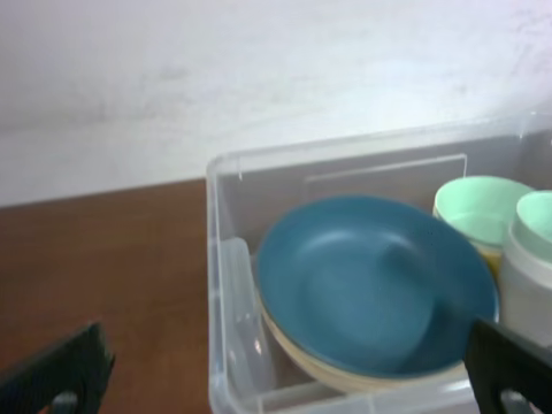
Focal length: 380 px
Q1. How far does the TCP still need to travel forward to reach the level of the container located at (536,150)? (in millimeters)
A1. 344 millimeters

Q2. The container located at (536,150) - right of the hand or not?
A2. Yes

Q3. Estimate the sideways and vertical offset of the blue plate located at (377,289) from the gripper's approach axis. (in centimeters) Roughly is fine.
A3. Right: 8 centimeters, down: 16 centimeters

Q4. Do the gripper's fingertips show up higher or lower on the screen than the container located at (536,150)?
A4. Lower

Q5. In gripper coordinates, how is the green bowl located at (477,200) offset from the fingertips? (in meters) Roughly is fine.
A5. Right: 0.22 meters, down: 0.11 meters, forward: 0.33 meters

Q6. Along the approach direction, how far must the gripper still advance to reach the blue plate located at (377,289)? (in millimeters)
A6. 223 millimeters

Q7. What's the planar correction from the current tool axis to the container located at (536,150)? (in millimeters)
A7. Right: 283 millimeters, down: 56 millimeters

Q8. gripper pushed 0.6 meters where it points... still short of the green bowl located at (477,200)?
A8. No

